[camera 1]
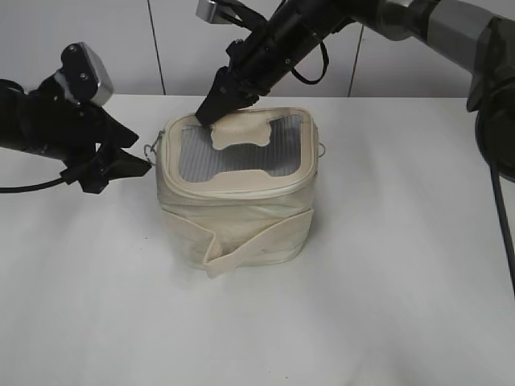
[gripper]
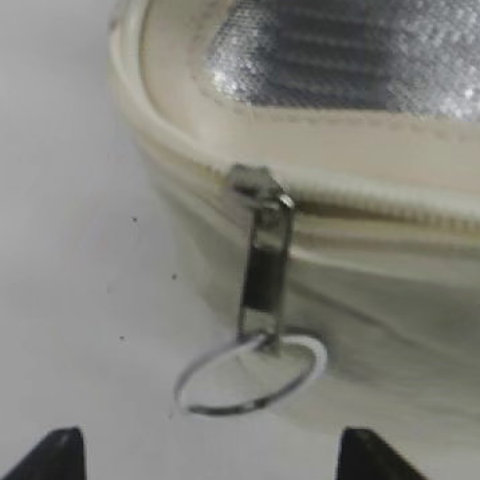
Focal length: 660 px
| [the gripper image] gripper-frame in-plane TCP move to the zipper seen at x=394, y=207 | Right by 0.025 m, then up by 0.052 m |
